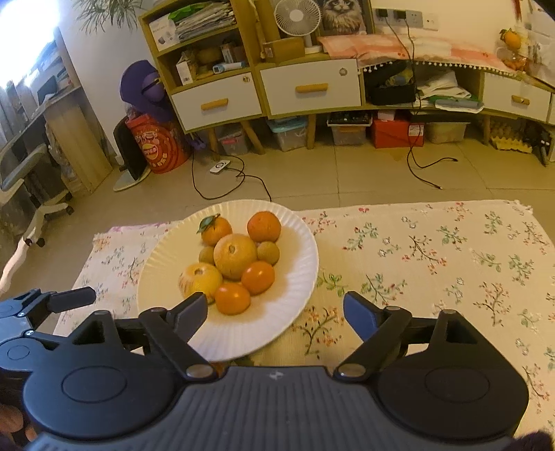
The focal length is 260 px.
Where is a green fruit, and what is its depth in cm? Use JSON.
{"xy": [266, 251], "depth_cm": 27.2}
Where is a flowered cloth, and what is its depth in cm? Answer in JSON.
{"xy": [480, 259], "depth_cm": 23.3}
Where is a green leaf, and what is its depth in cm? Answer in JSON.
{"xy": [208, 220], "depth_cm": 30.1}
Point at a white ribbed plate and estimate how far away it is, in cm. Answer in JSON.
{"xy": [224, 339], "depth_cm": 22.3}
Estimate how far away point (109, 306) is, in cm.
30.6
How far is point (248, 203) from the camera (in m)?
0.333
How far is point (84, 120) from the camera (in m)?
1.261
